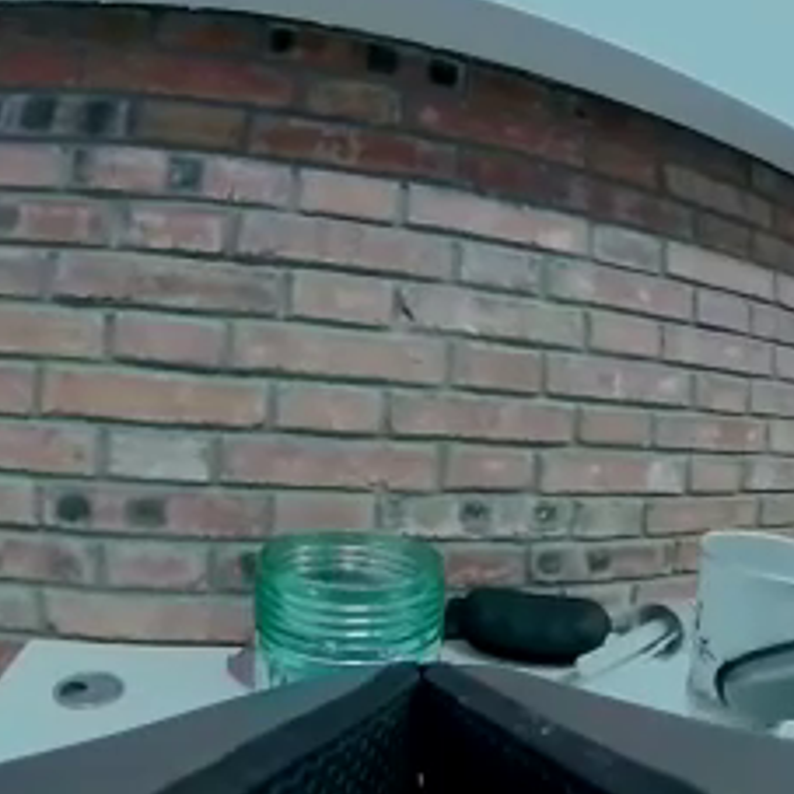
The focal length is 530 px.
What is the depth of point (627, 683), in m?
0.508
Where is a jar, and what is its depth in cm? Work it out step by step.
Position in the image: (344, 606)
Endpoints: (253, 610), (442, 610)
Apparent size = 442 − 253 = 189 px
Real size ≈ 5.8 cm
Depth = focal length × real size / apparent size = 530 × 5.8 / 189 = 16.3 cm
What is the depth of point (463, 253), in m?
0.589
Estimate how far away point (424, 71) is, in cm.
56.4
